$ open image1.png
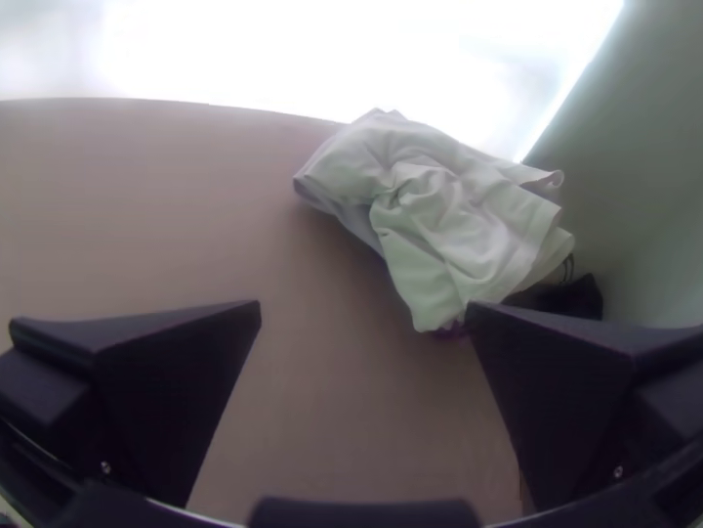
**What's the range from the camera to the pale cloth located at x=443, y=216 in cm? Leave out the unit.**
31.3

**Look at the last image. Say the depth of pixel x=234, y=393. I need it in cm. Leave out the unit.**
30.0

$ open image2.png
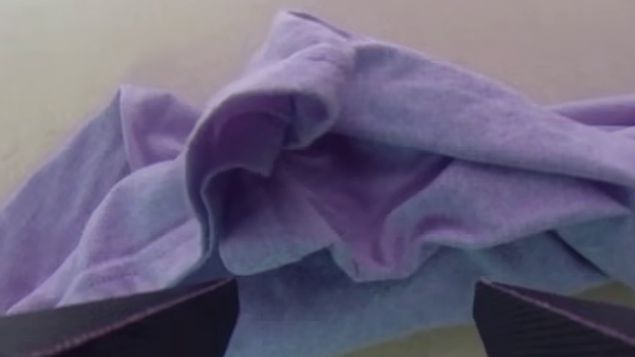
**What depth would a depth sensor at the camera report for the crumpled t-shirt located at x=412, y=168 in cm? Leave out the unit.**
16.0

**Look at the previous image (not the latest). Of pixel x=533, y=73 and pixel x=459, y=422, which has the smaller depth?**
pixel x=459, y=422

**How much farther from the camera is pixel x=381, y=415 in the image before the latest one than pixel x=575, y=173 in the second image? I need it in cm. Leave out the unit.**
17.9

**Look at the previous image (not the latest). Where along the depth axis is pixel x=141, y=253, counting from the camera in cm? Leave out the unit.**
34.6

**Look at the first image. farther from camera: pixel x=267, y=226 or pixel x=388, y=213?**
pixel x=267, y=226

